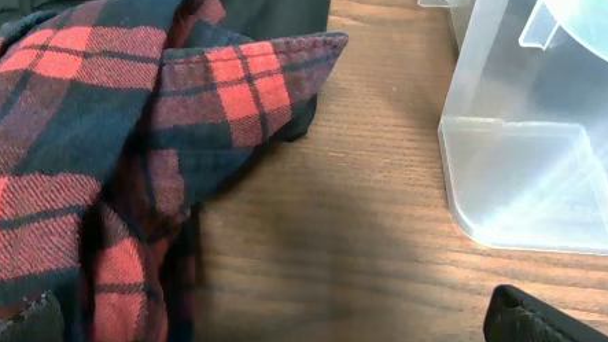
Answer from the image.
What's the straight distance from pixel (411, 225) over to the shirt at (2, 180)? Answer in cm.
~17.1 cm
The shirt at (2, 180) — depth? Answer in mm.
~111 mm
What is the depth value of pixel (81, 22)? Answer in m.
~0.161 m
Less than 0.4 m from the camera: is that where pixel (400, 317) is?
yes
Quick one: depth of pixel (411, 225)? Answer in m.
~0.220 m
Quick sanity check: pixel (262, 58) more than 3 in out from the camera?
yes
